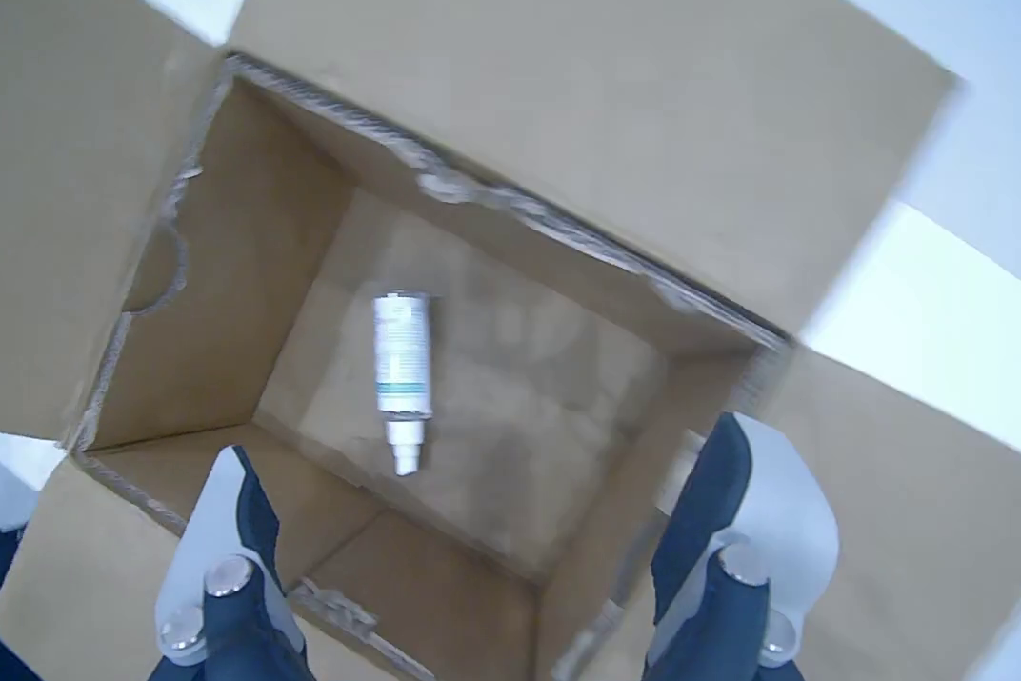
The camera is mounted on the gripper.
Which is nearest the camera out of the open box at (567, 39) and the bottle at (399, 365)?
the open box
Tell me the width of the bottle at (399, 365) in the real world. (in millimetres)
approx. 41 millimetres
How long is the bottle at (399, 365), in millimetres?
approx. 138 millimetres
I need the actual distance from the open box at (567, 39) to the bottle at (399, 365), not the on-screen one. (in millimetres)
approx. 222 millimetres
